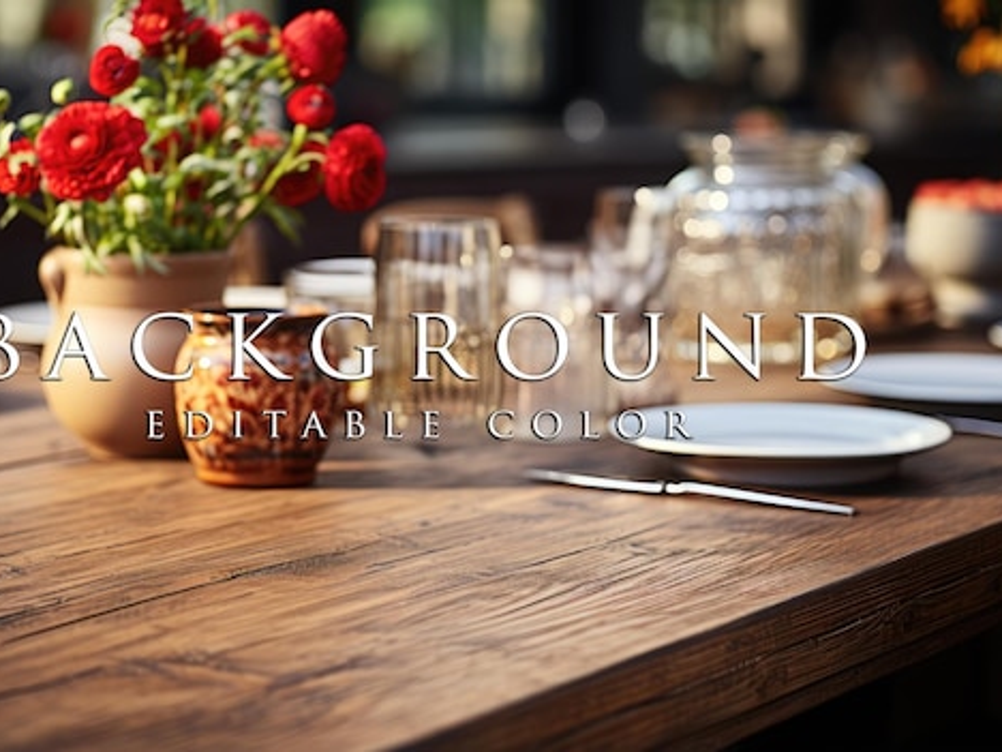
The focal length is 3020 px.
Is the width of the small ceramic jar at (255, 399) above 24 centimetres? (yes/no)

no

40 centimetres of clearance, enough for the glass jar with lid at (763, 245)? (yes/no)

yes

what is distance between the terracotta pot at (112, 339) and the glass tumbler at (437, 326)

Looks like 22 centimetres.

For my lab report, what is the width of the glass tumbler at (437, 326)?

Probably around 8 centimetres.

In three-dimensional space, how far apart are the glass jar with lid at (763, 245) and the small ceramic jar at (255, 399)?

It's about 67 centimetres.

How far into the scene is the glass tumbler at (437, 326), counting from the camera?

Around 194 centimetres.

